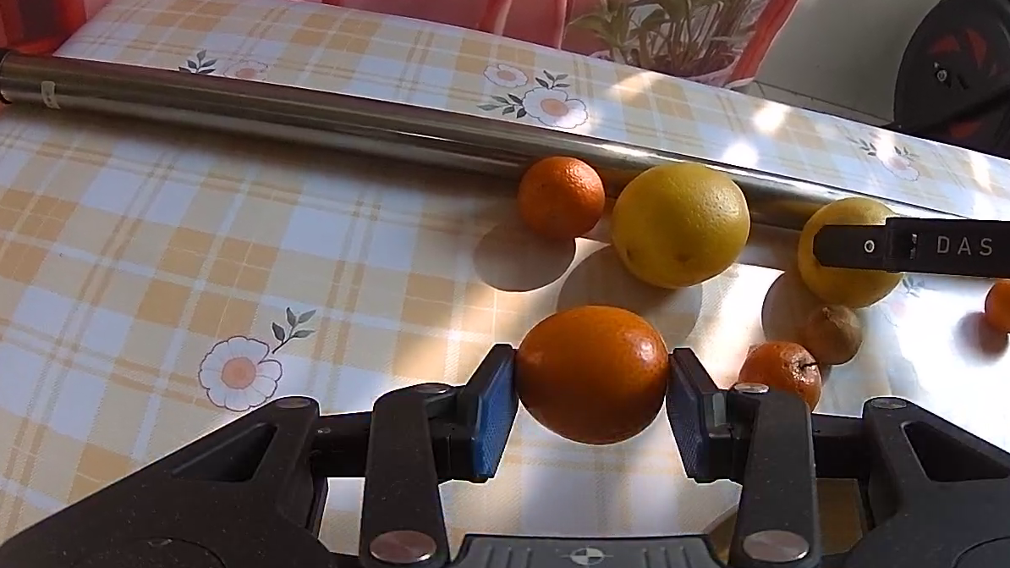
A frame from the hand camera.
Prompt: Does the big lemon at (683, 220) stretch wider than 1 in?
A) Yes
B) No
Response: A

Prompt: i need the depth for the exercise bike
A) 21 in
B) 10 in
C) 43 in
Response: C

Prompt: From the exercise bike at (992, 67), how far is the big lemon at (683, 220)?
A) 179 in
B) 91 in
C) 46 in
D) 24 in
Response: C

